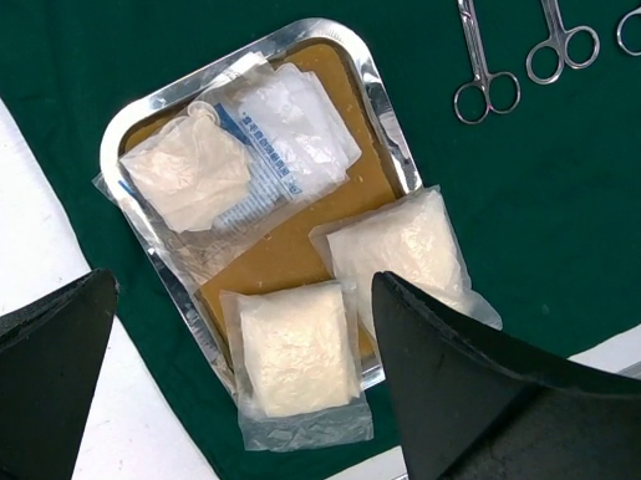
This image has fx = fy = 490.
To be in line with the green cloth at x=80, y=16, the fingertips should slide 11.0 centimeters to the left.
In the gripper's forward direction, the gap from the tips to the green cloth measures 20.6 centimeters.
